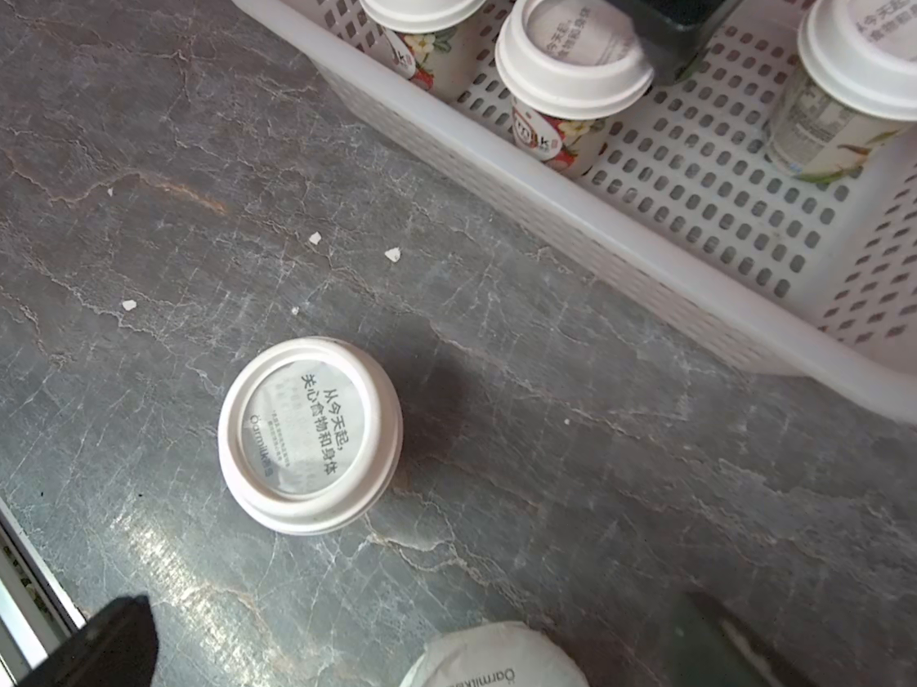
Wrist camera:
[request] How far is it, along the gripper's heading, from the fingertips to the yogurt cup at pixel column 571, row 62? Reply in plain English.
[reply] Only counting the approach direction, the yogurt cup at pixel column 571, row 62 is forward of the fingertip plane by 20.9 centimetres.
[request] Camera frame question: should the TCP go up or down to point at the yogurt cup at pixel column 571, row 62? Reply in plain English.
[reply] From the wrist cam's viewpoint, getting the tool on the yogurt cup at pixel column 571, row 62 means going up.
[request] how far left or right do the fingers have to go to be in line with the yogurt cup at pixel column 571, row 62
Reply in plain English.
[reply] For the fingers to line up with the yogurt cup at pixel column 571, row 62, the hand should shift 7.5 centimetres to the right.
